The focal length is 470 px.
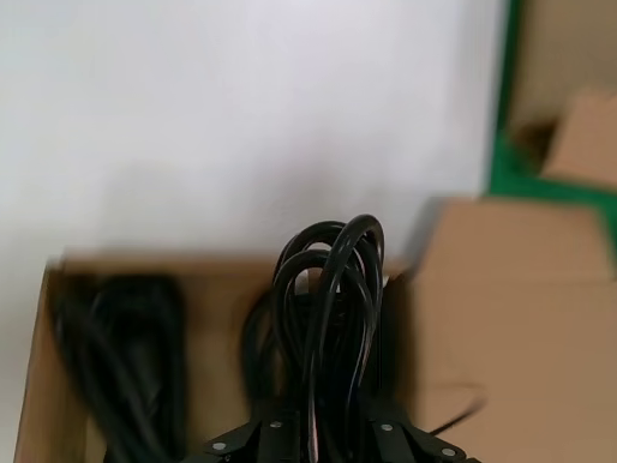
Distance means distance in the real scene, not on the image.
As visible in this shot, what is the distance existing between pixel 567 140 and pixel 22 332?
33.1 centimetres

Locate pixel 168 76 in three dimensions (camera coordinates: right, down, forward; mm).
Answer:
(-85, -95, 282)

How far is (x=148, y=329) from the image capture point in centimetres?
24.7

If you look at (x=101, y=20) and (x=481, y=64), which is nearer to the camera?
(x=101, y=20)

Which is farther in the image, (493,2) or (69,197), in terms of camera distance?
(493,2)

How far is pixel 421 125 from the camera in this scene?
1.013 feet

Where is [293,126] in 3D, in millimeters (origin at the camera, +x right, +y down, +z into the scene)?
(-9, -66, 294)

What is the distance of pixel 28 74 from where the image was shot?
0.269 meters

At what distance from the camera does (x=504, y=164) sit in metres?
0.319

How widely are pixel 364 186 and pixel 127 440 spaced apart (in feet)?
0.636

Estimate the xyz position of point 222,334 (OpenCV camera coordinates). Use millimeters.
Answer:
(-50, 60, 274)

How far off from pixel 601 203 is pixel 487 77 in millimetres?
119

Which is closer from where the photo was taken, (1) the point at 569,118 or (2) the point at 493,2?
(1) the point at 569,118

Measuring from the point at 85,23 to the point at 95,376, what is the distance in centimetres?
20.3

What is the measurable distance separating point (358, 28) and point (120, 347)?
0.785ft

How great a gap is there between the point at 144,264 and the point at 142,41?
0.138 meters

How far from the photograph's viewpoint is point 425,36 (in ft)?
1.020

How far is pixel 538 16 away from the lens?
0.306m

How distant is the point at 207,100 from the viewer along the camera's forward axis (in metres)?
0.286

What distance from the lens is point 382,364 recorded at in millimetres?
265

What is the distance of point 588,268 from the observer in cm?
31.2
